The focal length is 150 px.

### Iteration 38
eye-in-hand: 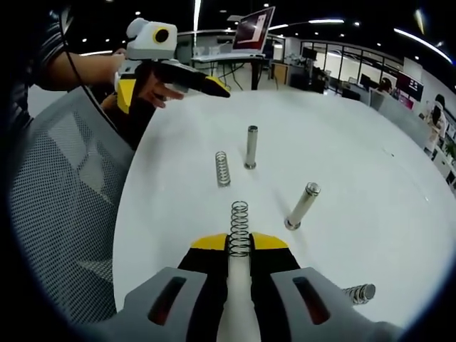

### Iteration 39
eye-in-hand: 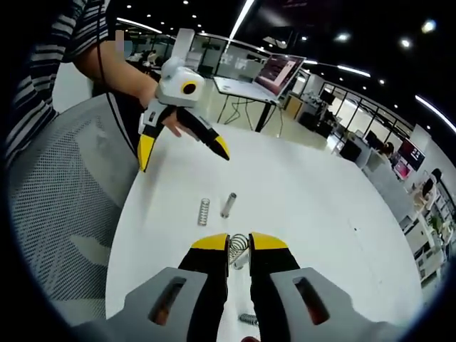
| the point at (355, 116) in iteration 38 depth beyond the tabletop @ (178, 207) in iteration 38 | 26.7cm |
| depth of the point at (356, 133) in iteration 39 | 402.0cm |
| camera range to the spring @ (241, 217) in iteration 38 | 14.8cm |
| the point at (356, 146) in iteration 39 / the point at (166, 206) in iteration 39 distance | 506.9cm |
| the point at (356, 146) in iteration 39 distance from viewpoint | 345.9cm |
